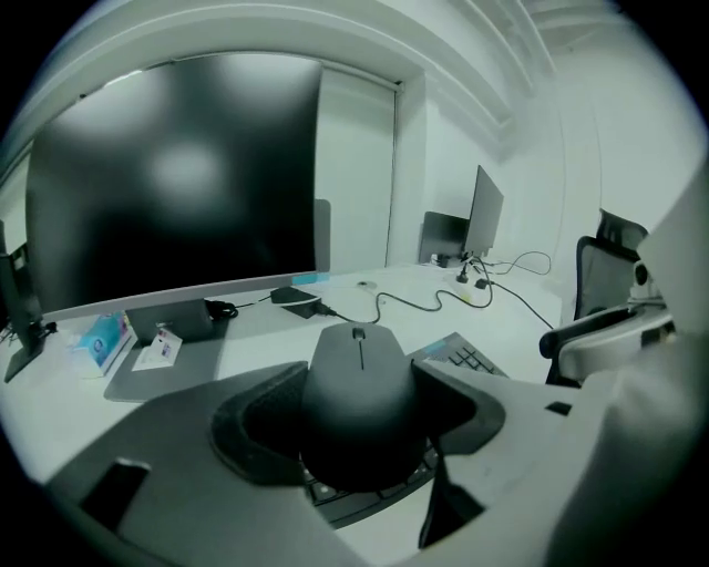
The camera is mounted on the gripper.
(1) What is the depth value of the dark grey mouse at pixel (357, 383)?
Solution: 3.1 inches
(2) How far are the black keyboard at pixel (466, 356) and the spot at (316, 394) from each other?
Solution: 9.5 inches
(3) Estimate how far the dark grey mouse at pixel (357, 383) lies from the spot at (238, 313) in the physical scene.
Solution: 14.3 inches
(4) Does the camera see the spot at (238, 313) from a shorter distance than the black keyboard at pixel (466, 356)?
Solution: no
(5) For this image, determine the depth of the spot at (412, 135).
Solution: 25.4 inches
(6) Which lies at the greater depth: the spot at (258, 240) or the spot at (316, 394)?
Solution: the spot at (258, 240)
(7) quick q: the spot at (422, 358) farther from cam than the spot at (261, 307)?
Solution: no
